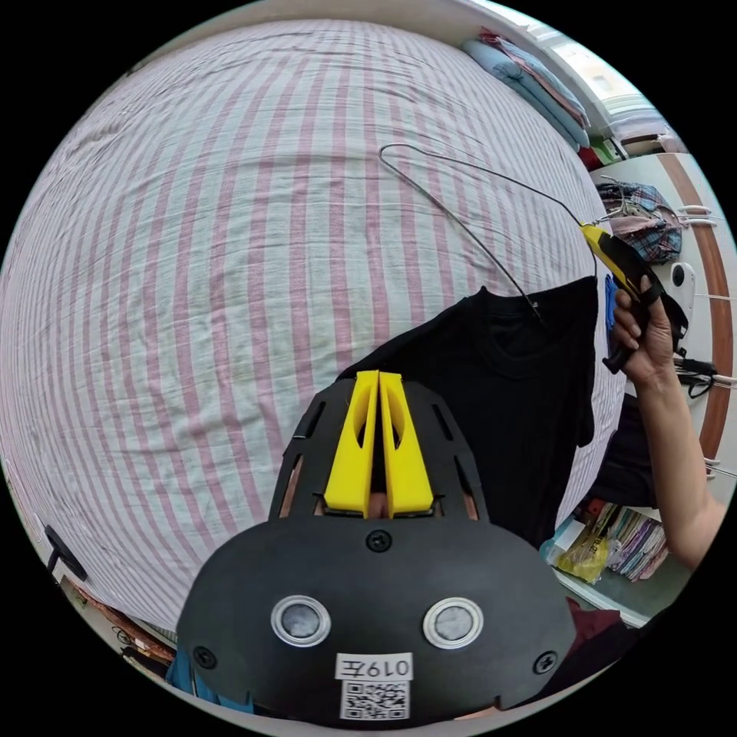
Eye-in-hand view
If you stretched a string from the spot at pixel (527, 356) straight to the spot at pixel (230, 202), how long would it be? Estimated: 17.9 inches.
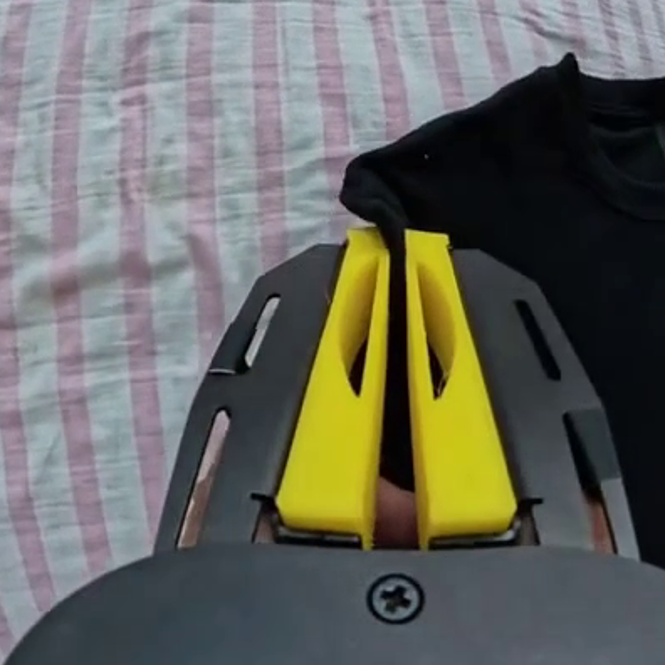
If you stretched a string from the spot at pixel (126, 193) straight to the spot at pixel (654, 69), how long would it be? Estimated: 17.9 inches.
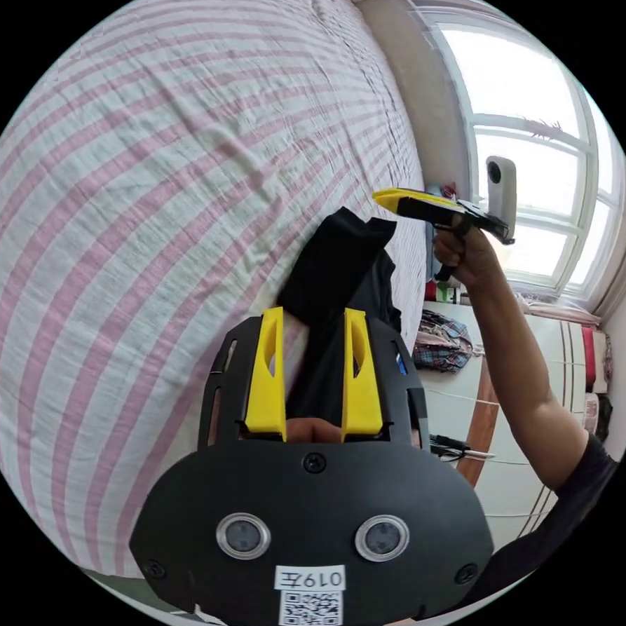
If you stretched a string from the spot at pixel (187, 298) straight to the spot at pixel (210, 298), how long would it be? Estimated: 0.9 inches.
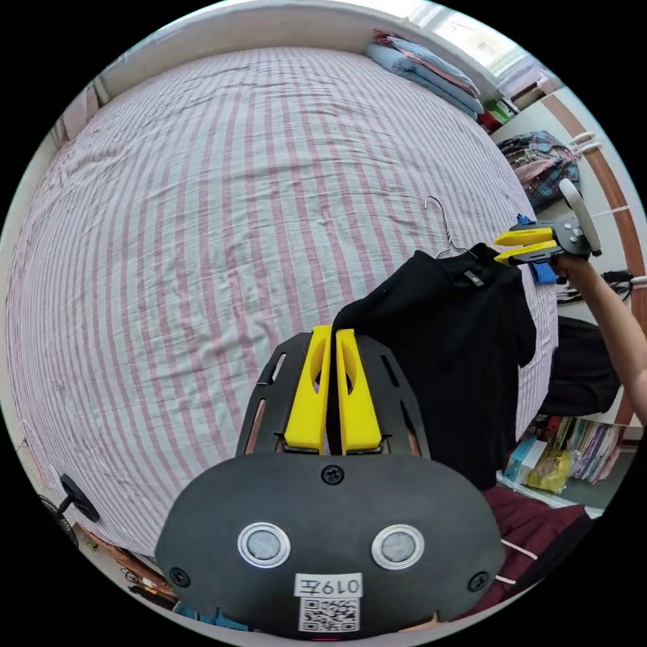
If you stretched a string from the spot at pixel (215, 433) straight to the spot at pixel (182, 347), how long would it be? Estimated: 5.8 inches.
